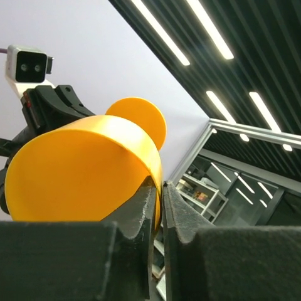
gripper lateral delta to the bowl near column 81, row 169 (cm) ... 5.4 to the left
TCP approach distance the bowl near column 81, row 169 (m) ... 0.017
